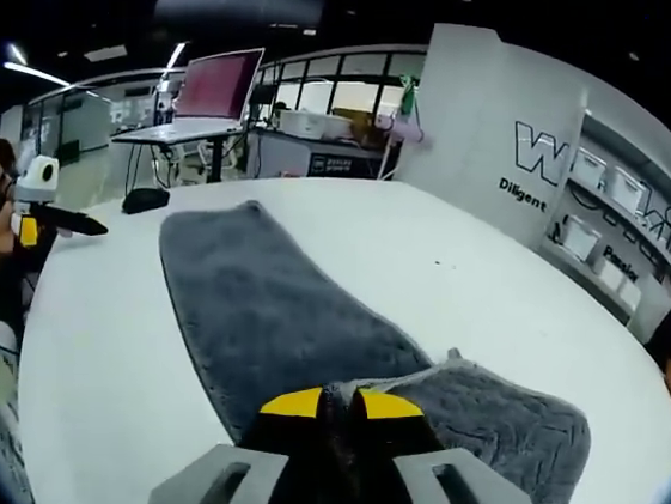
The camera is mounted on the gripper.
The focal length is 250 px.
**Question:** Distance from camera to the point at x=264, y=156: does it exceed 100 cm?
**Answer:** Yep

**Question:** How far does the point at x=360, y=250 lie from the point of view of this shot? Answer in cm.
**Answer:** 39.1 cm

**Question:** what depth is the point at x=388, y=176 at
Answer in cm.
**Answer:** 262.6 cm

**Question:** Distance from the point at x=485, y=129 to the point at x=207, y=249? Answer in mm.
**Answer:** 2664 mm

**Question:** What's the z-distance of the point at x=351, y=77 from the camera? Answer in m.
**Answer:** 3.464 m

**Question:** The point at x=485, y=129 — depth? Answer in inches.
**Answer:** 78.1 in

